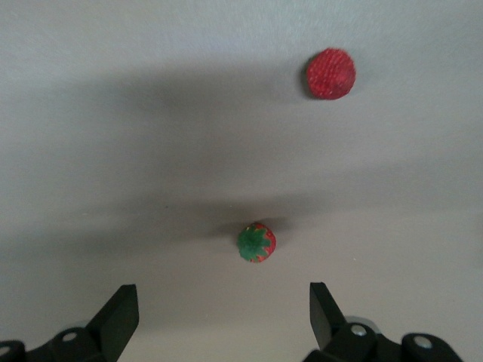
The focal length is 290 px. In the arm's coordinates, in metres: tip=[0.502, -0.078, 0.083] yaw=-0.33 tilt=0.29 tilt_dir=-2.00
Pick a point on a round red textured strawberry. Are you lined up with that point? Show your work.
Round red textured strawberry: at (257, 241)
Spot straight below the gripper: (232, 212)
Gap right in the image ≈ 0.020 m
Gap up in the image ≈ -0.016 m
Image right, in the arm's axes = (cos(yaw), sin(yaw)) = (cos(-0.33), sin(-0.33)) = (0.946, -0.324)
Image up, in the arm's axes = (-sin(yaw), cos(yaw)) = (0.324, 0.946)
Move = gap right × image right + gap up × image up = 0.020 × (0.946, -0.324) + (-0.016) × (0.324, 0.946) = (0.014, -0.022) m
New position = tip + move = (0.502, -0.078) + (0.014, -0.022) = (0.516, -0.100) m
Distance to move = √(0.014² + (-0.022)²) = 0.026 m
Lined up (within 0.02 m)? 0.026 ≥ 0.02, so no
